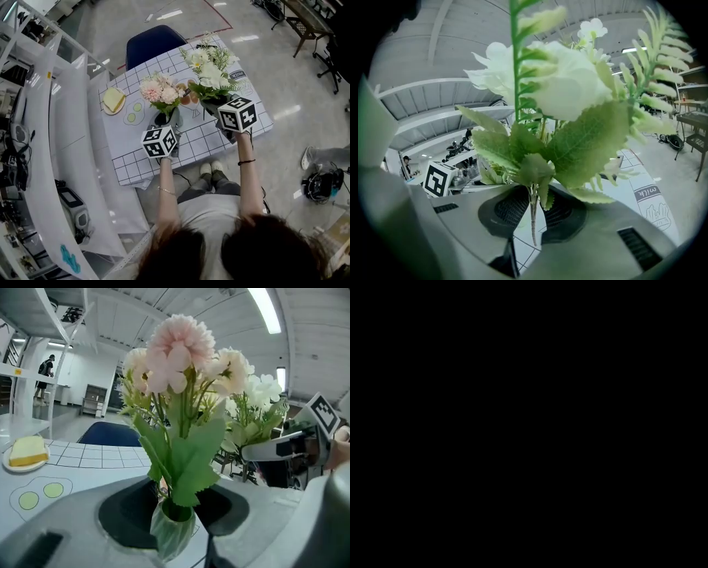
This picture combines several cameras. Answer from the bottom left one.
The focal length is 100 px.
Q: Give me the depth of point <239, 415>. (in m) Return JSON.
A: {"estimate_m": 0.177}
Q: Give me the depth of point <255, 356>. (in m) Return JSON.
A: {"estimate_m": 1.775}
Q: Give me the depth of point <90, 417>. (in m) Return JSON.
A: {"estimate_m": 3.121}
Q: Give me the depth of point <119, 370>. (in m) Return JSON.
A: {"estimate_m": 3.795}
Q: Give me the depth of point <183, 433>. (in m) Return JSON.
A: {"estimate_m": 0.094}
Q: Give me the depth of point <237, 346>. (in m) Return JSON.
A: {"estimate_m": 1.750}
